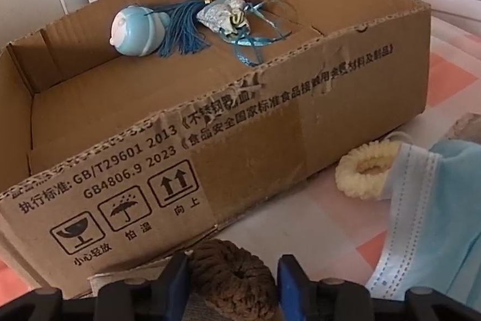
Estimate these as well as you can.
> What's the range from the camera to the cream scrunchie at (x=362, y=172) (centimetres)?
20.8cm
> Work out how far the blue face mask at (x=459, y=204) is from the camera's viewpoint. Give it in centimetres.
12.0cm
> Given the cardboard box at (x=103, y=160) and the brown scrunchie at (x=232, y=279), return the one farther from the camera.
the cardboard box
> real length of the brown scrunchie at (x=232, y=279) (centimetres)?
3.3cm
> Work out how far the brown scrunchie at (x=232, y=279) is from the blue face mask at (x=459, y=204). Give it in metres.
0.078m
